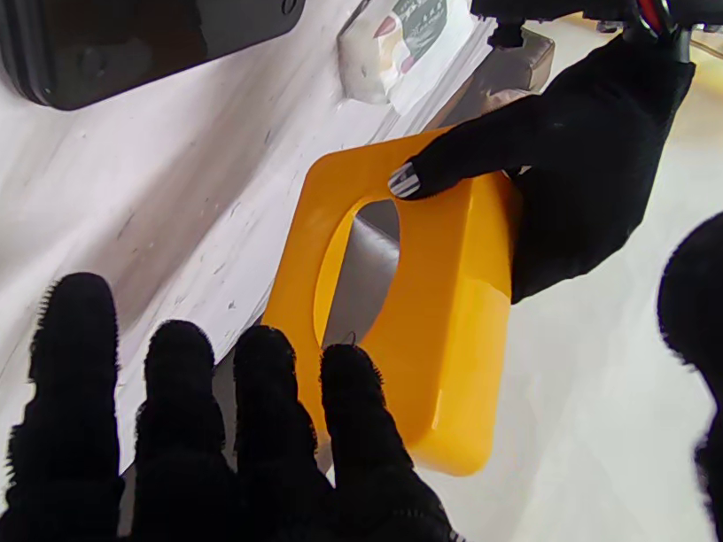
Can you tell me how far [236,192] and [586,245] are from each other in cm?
23.2

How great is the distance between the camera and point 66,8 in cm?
13.9

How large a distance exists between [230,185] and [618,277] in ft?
1.984

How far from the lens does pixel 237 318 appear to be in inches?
21.63

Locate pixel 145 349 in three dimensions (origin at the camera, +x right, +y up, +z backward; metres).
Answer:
(-0.177, -0.065, -0.374)

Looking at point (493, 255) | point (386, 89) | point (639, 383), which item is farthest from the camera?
point (639, 383)

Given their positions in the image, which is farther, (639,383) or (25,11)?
(639,383)

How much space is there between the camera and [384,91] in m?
0.401

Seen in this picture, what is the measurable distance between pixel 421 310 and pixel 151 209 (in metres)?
0.167

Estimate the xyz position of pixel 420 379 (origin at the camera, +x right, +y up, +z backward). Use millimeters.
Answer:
(23, -45, -209)

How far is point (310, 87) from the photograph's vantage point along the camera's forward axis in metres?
0.368

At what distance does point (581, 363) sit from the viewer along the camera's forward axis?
66.2cm

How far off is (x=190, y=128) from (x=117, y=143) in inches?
2.12

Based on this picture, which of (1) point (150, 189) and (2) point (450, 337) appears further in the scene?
(1) point (150, 189)

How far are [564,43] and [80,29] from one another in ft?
3.424

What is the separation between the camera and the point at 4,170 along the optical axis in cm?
17.0

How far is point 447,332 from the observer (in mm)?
214

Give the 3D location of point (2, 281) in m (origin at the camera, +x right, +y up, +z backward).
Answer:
(-0.165, -0.005, -0.199)

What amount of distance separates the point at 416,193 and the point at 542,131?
2.30 inches

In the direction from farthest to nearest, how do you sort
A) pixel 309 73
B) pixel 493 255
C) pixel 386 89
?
pixel 386 89 → pixel 309 73 → pixel 493 255

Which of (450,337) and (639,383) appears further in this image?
(639,383)

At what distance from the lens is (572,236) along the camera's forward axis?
25.5 cm

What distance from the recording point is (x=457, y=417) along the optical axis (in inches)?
8.30
